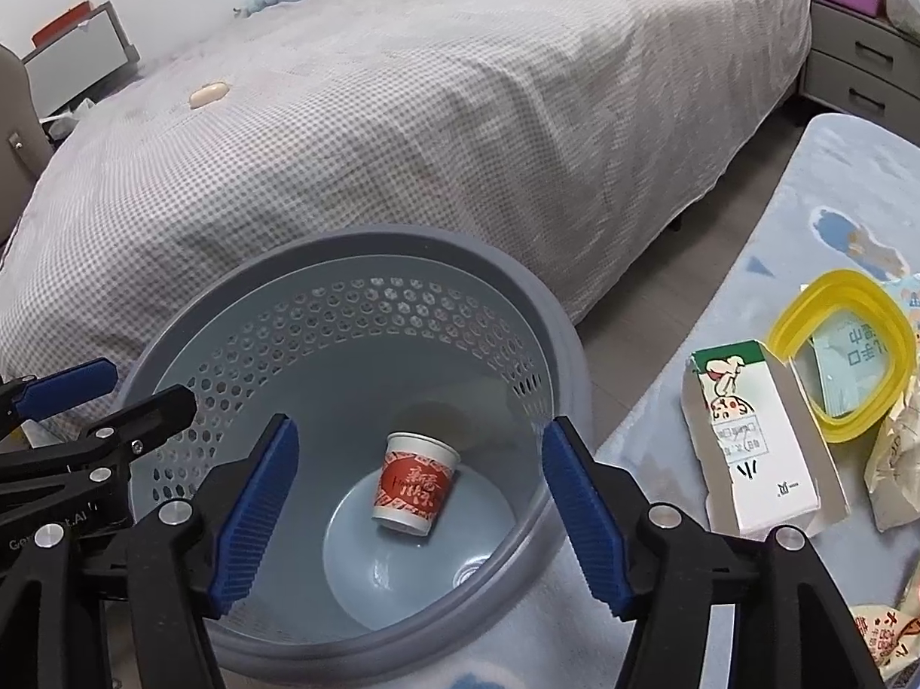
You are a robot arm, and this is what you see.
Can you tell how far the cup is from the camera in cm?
38
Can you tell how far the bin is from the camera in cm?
30
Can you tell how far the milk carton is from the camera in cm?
14
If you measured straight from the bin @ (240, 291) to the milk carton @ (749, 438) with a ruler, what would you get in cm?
30
